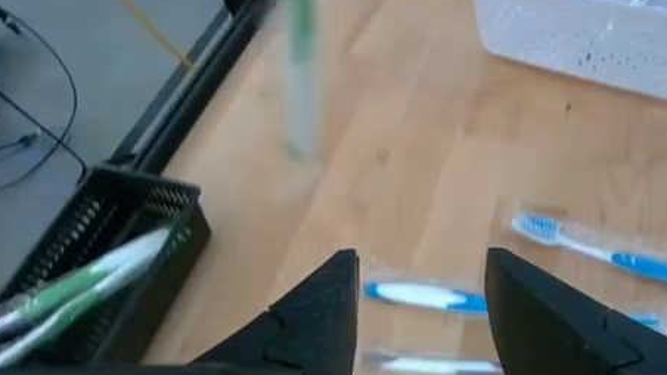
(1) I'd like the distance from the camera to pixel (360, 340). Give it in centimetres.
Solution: 31.3
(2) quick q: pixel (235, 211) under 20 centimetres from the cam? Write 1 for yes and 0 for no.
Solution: 0
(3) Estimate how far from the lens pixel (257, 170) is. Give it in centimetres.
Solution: 42.1
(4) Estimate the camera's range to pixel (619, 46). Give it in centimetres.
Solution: 31.8
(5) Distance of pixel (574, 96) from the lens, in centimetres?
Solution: 36.3
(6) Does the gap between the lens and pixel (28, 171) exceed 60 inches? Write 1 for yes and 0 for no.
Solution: 1
